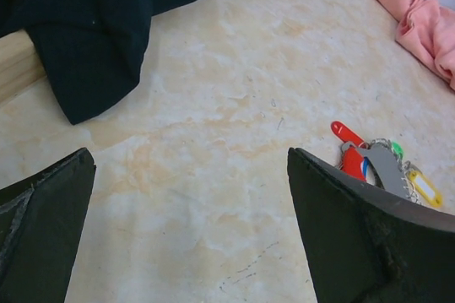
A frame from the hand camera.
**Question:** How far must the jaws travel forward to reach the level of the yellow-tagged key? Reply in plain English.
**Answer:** Along the gripper's pointing direction, the yellow-tagged key lies ahead of the fingertips by 11.0 centimetres.

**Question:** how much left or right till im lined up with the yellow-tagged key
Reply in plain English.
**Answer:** For the fingers to line up with the yellow-tagged key, the hand should shift 27.8 centimetres right.

